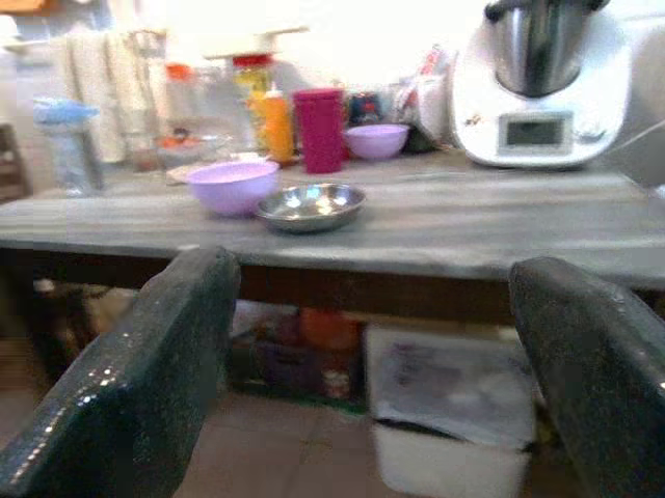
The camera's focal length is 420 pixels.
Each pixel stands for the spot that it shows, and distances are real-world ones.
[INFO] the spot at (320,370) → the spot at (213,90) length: 75.8 centimetres.
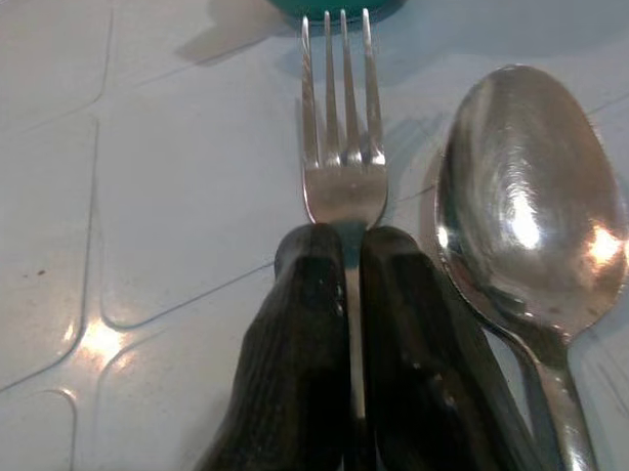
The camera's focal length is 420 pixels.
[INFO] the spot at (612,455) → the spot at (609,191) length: 5.3 centimetres.
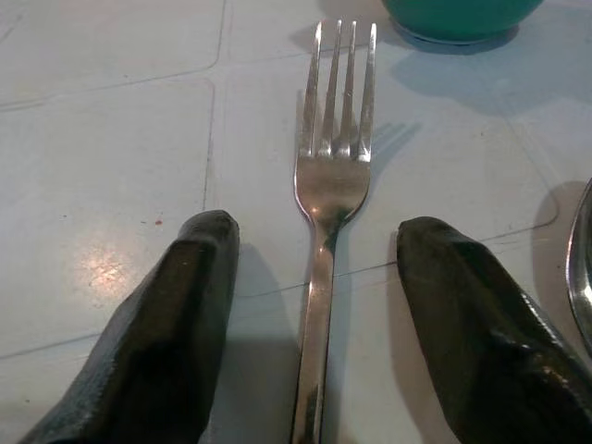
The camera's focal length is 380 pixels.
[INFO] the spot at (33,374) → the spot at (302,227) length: 7.9 centimetres.
